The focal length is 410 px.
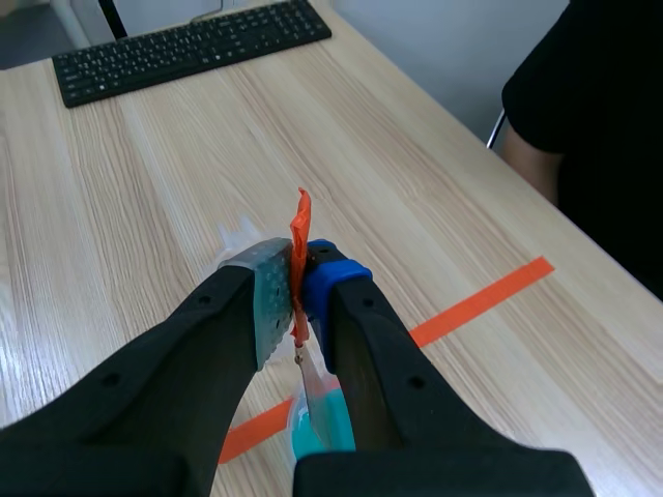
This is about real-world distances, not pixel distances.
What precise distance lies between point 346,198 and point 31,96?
0.498 m

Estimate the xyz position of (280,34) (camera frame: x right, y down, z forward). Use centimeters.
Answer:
(-9.4, -34.8, 66.0)

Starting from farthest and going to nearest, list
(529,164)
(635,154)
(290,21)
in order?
(290,21) > (529,164) > (635,154)

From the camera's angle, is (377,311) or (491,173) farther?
(491,173)

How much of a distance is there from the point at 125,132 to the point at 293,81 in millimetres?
250

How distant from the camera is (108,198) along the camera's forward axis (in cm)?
48.3

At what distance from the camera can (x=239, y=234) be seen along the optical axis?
0.456 meters

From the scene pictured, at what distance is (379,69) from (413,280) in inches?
14.79

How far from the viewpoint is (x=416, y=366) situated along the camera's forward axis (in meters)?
0.071

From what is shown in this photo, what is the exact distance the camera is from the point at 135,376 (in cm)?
6.4

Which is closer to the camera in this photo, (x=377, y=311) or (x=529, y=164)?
(x=377, y=311)

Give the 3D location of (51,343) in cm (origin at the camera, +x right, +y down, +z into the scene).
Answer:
(-27.5, 9.3, 38.4)

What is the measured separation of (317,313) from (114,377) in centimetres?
5.5

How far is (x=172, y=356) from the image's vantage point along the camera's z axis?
70mm

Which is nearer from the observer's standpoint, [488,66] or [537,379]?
[537,379]

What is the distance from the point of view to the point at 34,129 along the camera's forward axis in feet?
1.797

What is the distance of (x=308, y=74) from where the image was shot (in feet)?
2.046

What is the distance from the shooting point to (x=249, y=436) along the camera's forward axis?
341 millimetres

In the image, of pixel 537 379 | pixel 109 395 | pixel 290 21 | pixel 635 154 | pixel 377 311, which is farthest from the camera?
pixel 290 21

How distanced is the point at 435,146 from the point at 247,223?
267mm

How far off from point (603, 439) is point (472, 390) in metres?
0.113

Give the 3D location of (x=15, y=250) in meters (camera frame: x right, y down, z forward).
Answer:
(-0.357, 0.004, 0.442)

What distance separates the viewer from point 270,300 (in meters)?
0.113
